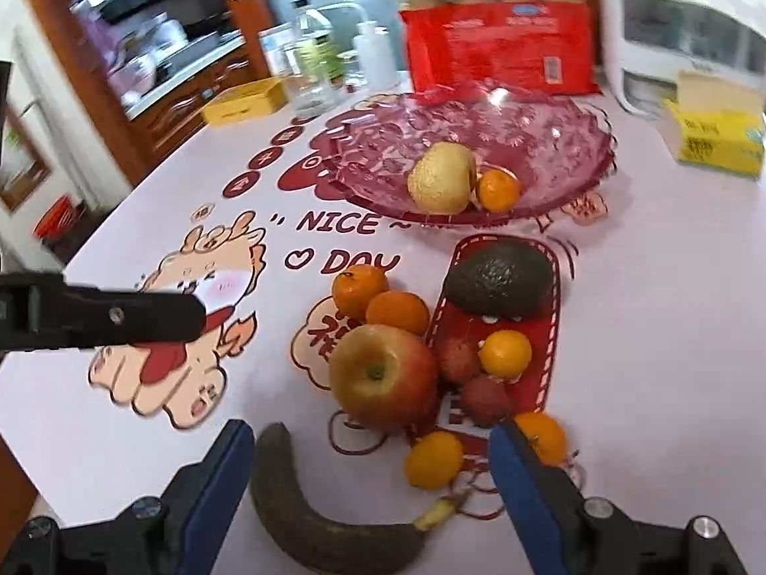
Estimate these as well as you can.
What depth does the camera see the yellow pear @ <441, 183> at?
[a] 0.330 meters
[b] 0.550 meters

[a]

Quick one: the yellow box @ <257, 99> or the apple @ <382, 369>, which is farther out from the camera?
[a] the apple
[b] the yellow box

[b]

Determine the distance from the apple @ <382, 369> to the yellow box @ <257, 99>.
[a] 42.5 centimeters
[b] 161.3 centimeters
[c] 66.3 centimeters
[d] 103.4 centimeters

[c]

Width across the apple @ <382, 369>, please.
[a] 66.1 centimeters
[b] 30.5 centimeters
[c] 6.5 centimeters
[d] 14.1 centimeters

[c]

